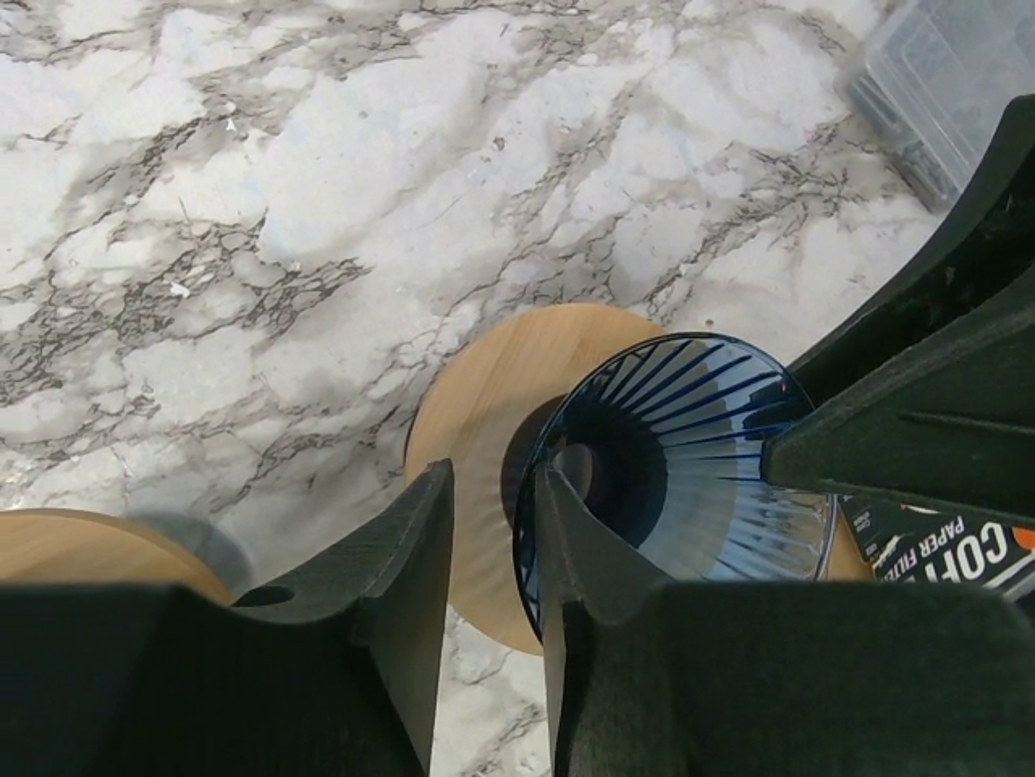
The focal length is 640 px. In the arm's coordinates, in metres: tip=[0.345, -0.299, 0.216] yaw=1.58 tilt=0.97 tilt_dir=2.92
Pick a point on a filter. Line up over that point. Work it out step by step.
Filter: at (659, 436)
Going straight down, the gripper lands at: (394, 452)
Gap right in the picture: about 0.068 m
Gap up in the picture: about 0.009 m
Picture right, in the arm's axes = (cos(yaw), sin(yaw)) = (cos(1.58), sin(1.58)) = (-0.009, 1.000)
Picture up, in the arm's axes = (-sin(yaw), cos(yaw)) = (-1.000, -0.009)
Move = gap right * picture right + gap up * picture up = 0.068 * (-0.009, 1.000) + 0.009 * (-1.000, -0.009) = (-0.010, 0.068) m
Goal = tip + move = (0.345, -0.299) + (-0.010, 0.068) = (0.335, -0.231) m
Length of the move = sqrt((-0.010)^2 + 0.068^2) = 0.069 m
Lined up before the move (within 0.02 m)? 0.069 >= 0.02, so no
